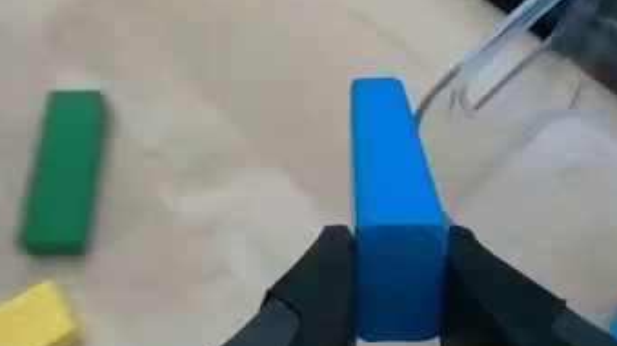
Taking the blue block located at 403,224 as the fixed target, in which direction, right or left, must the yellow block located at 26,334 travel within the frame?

right

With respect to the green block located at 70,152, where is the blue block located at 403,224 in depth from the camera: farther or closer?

closer

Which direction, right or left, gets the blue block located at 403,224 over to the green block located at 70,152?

left

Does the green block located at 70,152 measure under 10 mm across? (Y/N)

N

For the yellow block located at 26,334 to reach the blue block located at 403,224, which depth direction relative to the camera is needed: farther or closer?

closer

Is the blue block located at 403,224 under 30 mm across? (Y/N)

Y

